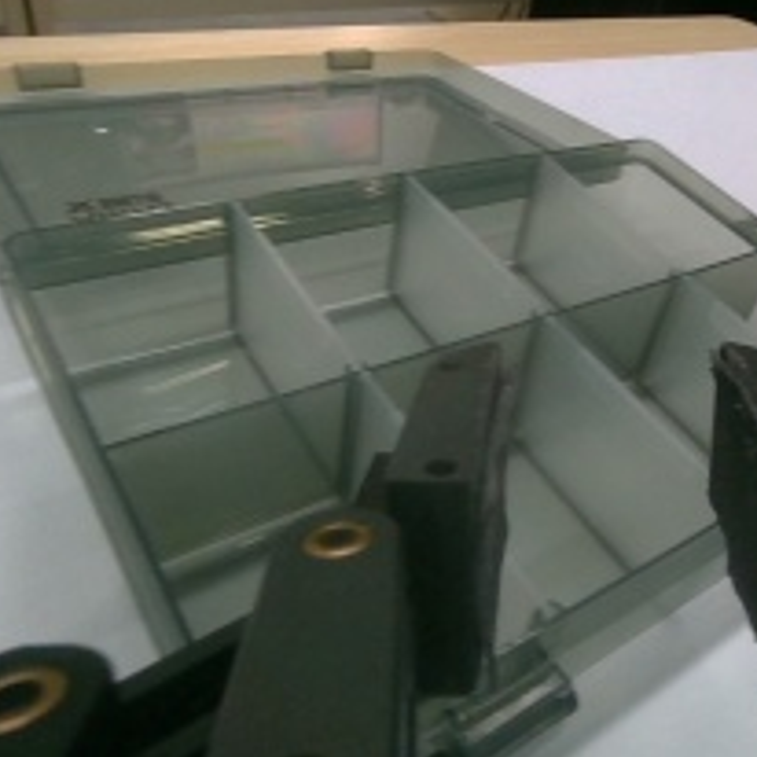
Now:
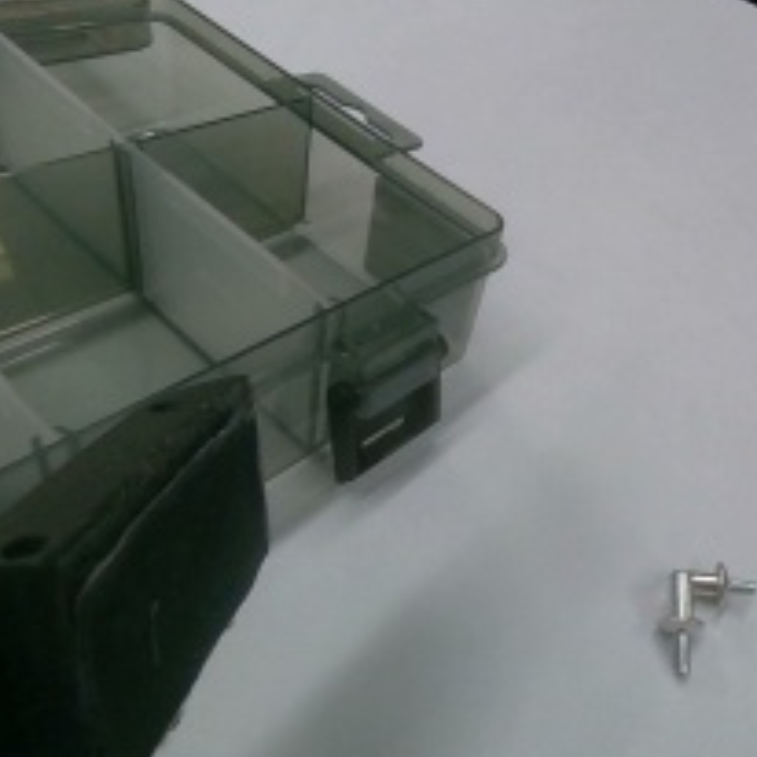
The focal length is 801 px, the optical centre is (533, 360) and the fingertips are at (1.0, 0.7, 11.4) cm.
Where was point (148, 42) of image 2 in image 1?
[617, 177]
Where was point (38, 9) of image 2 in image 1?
[572, 153]
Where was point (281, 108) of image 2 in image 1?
out of view
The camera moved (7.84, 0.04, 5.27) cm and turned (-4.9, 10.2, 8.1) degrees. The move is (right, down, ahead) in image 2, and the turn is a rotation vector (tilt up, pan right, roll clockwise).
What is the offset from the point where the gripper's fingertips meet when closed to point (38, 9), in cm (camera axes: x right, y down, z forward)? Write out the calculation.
Match in image 1: (572, 153)
Lens distortion: small
Corrected for the turn = (572, 153) rotated by (4.9, -10.2, -8.1) degrees = (392, 82)
Shift in x = 392 - 38 = 354 px
Pixels from centre = 392 - 533 = -141 px
Depth = (focal length · move right - pixels from centre · move ahead) / shift = (801 · 7.84 - (-141) · 5.27) / 354 = (6279.84 - (-743.07)) / 354 = 7022.91 / 354 = 19.8 cm
Right of the camera ≈ -12.4 cm
Down from the camera ≈ -8.8 cm
Offset = (right, down, depth) - fingertips = (-12.4, -8.8, 19.8) - (1.0, 0.7, 11.4) = (-13.4, -9.5, 8.4) cm
If I closed now, would that point be between the fingertips? no
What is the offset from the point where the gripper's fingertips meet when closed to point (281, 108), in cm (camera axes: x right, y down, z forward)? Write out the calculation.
Match in image 1: out of view, so can't triangulate
Depth by eye ≈ 18.6 cm
Right of the camera = (x - centre x) · depth / focal length = (281 - 533) · 18.6 / 801 = -5.9 cm
Down from the camera = (y - centre y) · depth / focal length = (108 - 360) · 18.6 / 801 = -5.9 cm
Offset = (right, down, depth) - fingertips = (-5.9, -5.9, 18.6) - (1.0, 0.7, 11.4) = (-6.9, -6.6, 7.2) cm
If I closed now, would that point be between the fingertips? no
